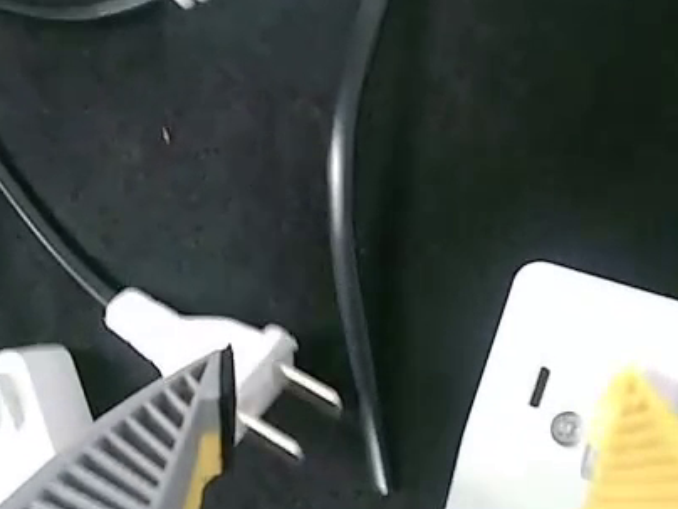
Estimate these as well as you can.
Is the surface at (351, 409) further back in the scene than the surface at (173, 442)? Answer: yes
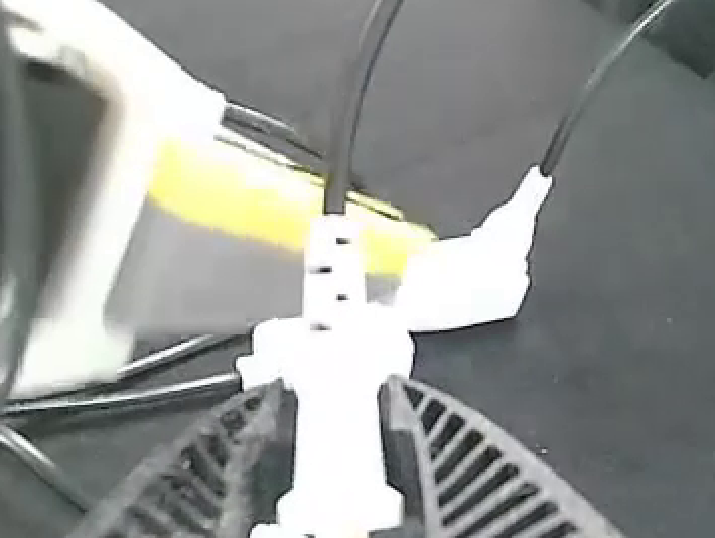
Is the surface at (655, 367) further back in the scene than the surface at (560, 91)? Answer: no
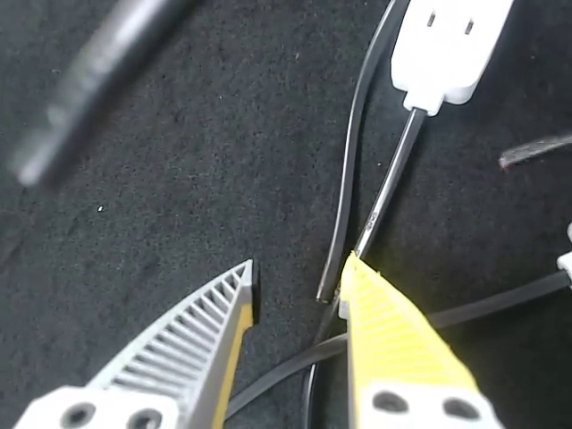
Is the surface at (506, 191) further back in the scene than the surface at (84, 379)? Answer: no
